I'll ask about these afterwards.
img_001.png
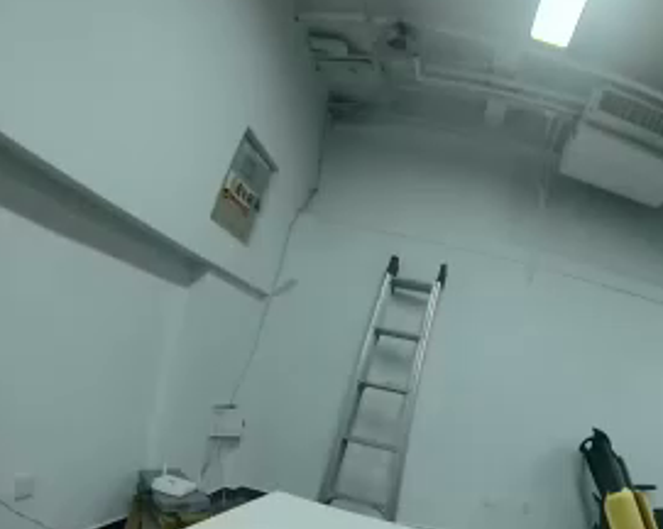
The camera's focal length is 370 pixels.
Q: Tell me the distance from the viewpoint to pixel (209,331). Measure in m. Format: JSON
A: {"value_m": 2.70}
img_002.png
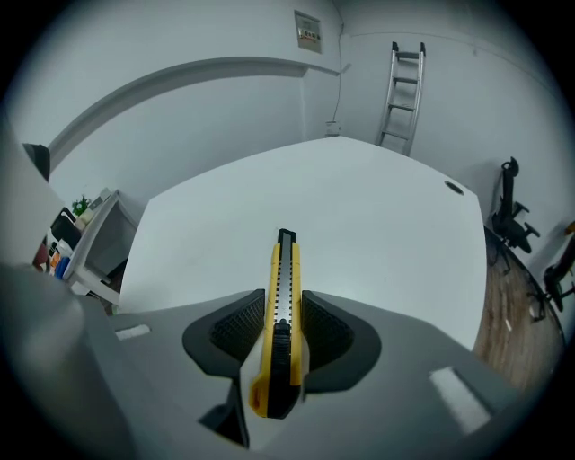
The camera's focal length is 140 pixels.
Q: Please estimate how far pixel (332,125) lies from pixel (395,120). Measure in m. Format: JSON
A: {"value_m": 1.06}
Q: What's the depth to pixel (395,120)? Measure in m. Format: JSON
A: {"value_m": 1.34}
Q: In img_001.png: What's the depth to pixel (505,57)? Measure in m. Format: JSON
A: {"value_m": 2.51}
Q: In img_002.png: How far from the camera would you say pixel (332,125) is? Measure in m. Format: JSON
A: {"value_m": 2.03}
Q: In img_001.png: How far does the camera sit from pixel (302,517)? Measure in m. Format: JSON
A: {"value_m": 0.70}
